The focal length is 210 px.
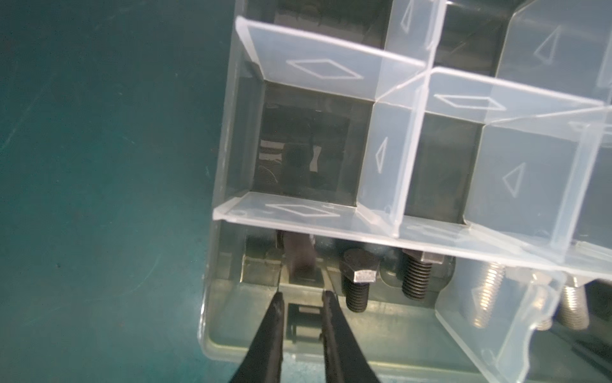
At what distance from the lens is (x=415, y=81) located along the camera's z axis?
83 mm

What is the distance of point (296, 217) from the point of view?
0.308 feet

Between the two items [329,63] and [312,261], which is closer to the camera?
[329,63]

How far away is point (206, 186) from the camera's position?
0.452ft

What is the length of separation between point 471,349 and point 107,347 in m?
0.227

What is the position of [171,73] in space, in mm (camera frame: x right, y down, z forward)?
(-79, -63, 130)

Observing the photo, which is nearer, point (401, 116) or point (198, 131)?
point (401, 116)

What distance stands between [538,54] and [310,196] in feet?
0.446

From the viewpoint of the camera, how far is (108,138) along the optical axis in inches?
5.23

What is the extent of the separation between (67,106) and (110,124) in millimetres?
27

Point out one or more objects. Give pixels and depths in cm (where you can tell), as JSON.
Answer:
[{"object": "case", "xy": [207, 315], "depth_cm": 9.9}, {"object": "black bolt", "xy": [357, 285], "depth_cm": 12.8}, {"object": "divider", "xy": [298, 211]}]

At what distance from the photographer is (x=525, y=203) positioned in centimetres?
10.6

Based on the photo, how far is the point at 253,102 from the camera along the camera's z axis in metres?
0.125

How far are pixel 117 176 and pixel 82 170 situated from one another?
0.021m

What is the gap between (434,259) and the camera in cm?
12.2

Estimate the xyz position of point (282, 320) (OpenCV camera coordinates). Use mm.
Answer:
(-8, 49, 82)

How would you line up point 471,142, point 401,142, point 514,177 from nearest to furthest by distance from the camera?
point 401,142, point 514,177, point 471,142

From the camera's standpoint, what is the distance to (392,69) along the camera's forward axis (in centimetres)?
8.7
